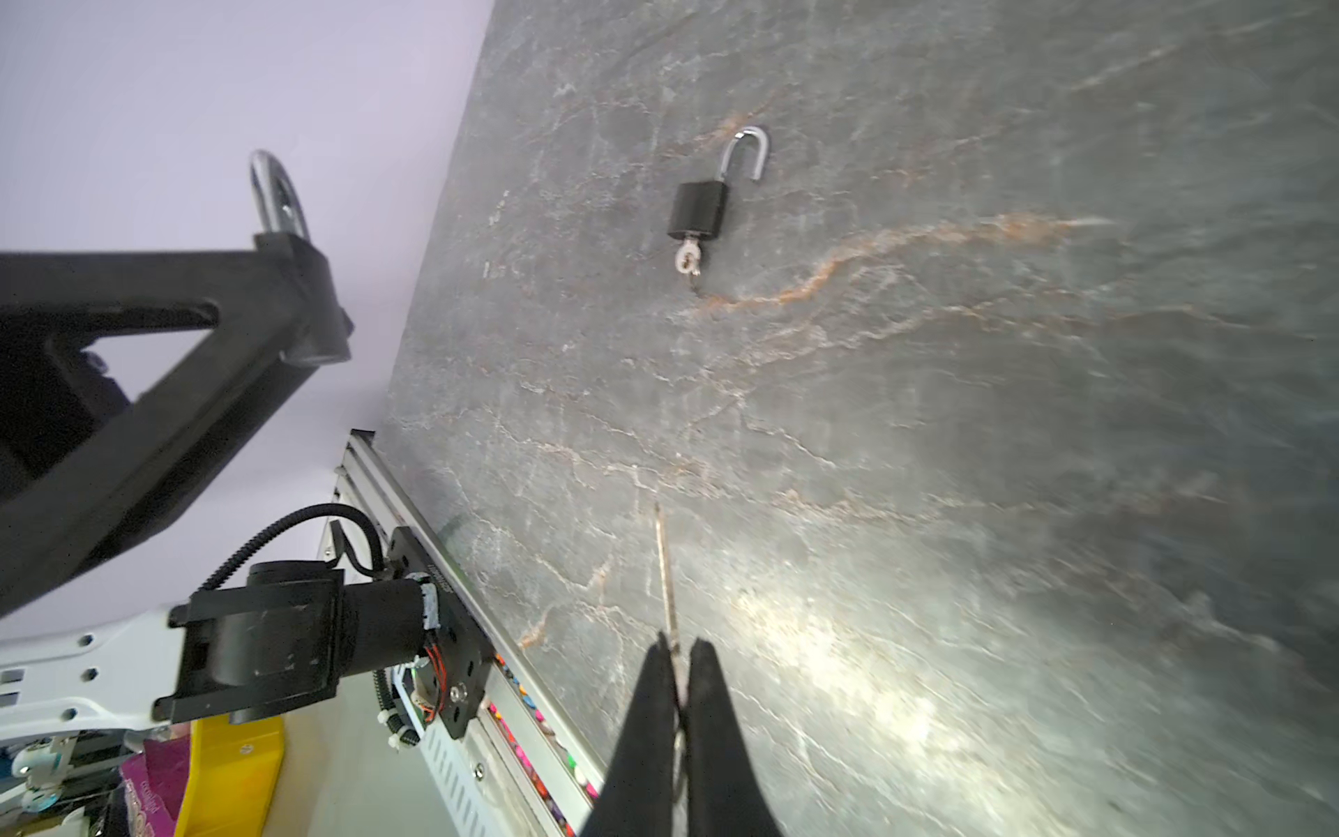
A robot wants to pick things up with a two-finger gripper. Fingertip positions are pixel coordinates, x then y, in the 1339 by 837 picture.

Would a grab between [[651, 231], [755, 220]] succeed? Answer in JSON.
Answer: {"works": true}

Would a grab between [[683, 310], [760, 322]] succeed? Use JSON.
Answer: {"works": false, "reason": "misses"}

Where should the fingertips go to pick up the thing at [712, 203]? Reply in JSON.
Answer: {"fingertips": [[665, 232], [734, 233]]}

